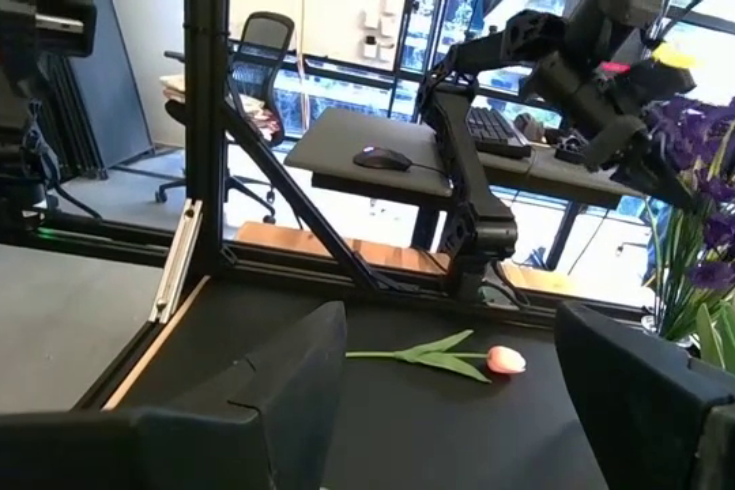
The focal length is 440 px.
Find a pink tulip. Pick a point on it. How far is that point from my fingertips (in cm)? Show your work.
Where the fingertips would meet: pixel (464, 321), depth: about 10.9 cm
Pink tulip: pixel (508, 362), depth: about 53.1 cm
Ahead = object depth - fingertip depth = 53.1 - 10.9 = 42.2 cm
Right of the fingertips: about 9.4 cm
Down from the fingertips: about 12.1 cm
Distance = sqrt(ahead^2 + right^2 + down^2) = sqrt(42.2^2 + 9.4^2 + 12.1^2) = 44.9 cm
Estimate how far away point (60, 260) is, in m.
1.864
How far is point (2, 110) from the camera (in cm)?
49.2
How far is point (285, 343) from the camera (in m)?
0.082
